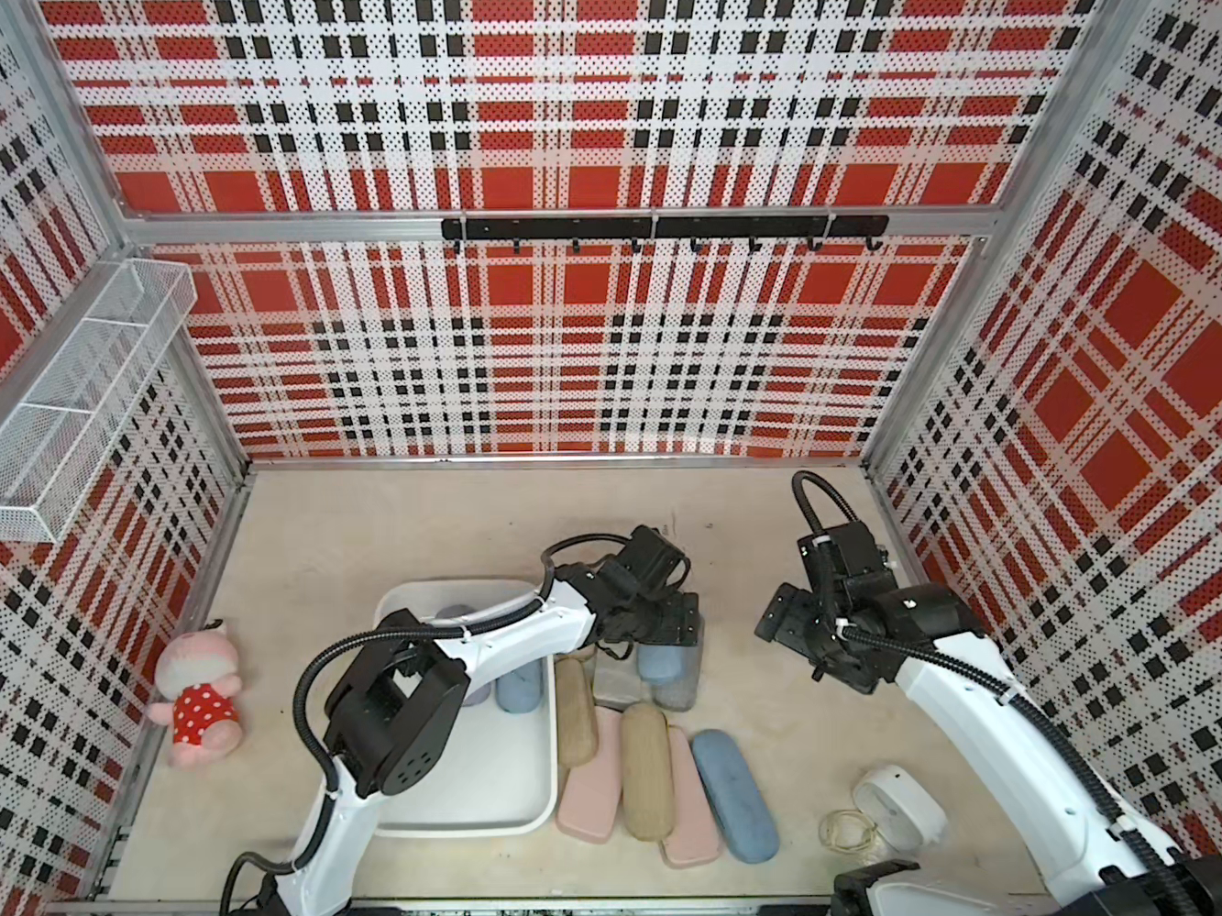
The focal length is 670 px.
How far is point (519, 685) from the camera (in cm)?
92.5
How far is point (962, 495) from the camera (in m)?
1.034
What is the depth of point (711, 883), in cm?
79.6
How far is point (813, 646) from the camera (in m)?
0.689
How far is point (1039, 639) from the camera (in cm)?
88.4
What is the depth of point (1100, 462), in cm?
79.4
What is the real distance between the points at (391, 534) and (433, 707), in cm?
64.7
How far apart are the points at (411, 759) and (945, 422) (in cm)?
100.3
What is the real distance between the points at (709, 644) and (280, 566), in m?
0.689
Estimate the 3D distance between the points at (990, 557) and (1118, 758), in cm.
30.0
